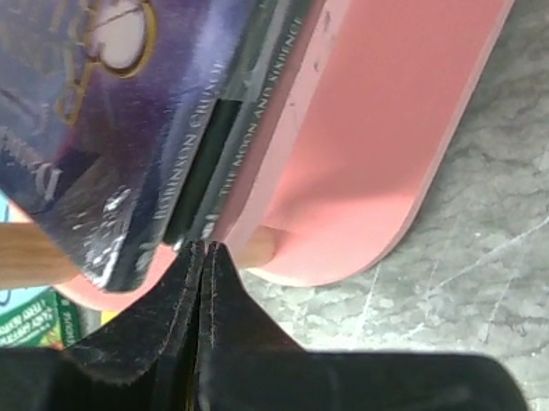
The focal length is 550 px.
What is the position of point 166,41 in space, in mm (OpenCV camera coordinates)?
(-30, -46, 149)

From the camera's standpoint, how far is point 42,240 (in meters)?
0.231

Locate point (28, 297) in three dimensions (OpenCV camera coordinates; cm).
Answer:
(-26.0, 9.7, 55.9)

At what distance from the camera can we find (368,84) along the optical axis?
0.357 meters

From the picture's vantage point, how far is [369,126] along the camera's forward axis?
1.167ft

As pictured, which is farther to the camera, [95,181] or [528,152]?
[528,152]

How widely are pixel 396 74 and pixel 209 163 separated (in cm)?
19.8

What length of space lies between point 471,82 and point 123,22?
235 millimetres

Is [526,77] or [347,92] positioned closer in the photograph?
[526,77]

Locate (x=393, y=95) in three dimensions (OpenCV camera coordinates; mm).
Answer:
(74, -69, 348)

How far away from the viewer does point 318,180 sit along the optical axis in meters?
0.373

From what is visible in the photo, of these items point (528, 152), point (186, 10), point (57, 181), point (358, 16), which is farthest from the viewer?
point (358, 16)

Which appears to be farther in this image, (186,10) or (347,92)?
(347,92)

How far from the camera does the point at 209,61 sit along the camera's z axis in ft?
0.488

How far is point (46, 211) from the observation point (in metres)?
0.170

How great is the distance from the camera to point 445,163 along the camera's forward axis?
357mm

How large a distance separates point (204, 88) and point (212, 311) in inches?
3.00

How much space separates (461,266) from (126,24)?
0.874 feet

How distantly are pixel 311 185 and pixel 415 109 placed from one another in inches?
3.31

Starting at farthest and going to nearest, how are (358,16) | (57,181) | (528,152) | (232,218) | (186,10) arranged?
(358,16) → (528,152) → (232,218) → (57,181) → (186,10)

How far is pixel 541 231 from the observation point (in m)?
0.327

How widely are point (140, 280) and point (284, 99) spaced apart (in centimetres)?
8.0

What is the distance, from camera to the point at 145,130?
153 mm
